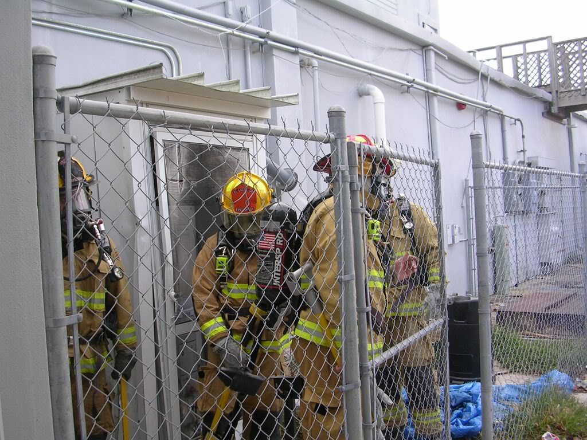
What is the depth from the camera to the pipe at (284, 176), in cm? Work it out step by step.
Opposite edges: (266, 167), (298, 182)
Physical size parallel to the image plane ≈ 27.4 cm
Apparent size = √((298 - 266)² + (182 - 167)²) = 35 px
Focal length ≈ 640 px
Depth = focal length · physical size / apparent size = 640 · 27.4 / 35 = 501.0 cm
